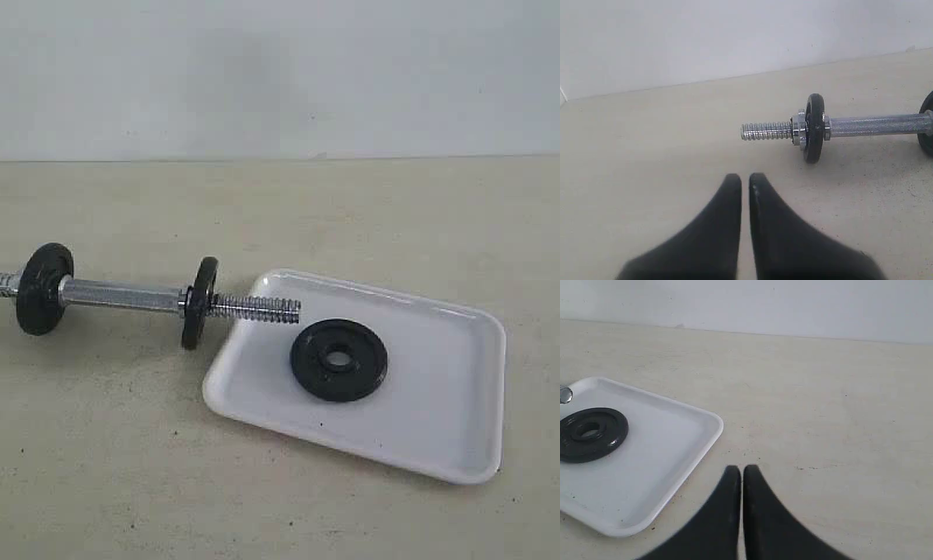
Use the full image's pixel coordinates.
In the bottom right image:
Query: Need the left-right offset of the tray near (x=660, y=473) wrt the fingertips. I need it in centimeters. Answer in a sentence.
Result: The left/right gap between the gripper fingers and the tray near (x=660, y=473) measures 9.7 cm left.
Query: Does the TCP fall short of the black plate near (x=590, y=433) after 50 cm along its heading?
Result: No
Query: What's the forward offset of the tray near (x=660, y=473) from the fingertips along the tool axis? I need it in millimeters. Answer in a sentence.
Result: Moving straight along its axis, the tool tip reaches the level of the tray near (x=660, y=473) after 187 mm.
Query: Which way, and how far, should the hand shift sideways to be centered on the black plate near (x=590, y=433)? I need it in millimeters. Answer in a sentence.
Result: I need to move sideways to line up with the black plate near (x=590, y=433), and the move is 197 mm left.
